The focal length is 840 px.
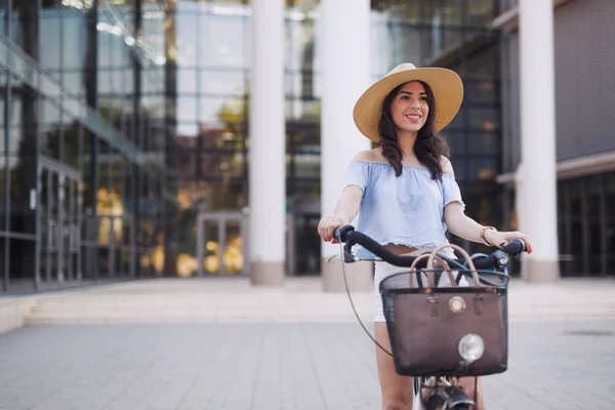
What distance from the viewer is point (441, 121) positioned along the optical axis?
12.6 feet

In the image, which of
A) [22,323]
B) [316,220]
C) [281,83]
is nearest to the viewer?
[22,323]

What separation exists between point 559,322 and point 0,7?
1134 cm

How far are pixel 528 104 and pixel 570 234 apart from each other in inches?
384

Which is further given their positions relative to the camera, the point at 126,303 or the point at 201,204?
the point at 201,204

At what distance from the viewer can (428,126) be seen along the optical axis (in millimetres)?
3674

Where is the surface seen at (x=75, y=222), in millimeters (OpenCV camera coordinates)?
(-5574, 431, 20156)

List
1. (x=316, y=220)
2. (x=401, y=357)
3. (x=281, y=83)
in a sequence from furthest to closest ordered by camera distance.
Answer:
1. (x=316, y=220)
2. (x=281, y=83)
3. (x=401, y=357)

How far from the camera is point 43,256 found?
17.5 m

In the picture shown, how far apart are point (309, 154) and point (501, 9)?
9.13 m

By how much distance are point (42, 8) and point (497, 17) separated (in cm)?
1903

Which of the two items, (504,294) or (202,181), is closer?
(504,294)

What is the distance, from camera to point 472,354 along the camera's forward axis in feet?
8.77

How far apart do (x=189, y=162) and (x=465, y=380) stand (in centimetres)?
2925

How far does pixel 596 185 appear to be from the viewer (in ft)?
99.3

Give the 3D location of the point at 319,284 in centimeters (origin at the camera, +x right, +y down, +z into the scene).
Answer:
(33, 220, 2325)

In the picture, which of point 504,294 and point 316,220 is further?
point 316,220

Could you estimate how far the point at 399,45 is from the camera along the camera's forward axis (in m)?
31.9

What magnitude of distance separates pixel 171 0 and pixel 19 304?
20125mm

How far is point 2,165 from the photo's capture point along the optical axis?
49.1 feet

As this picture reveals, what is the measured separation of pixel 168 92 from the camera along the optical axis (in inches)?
1257

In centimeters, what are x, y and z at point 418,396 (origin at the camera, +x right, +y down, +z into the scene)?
(40, 69, 304)

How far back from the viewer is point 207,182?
31891mm
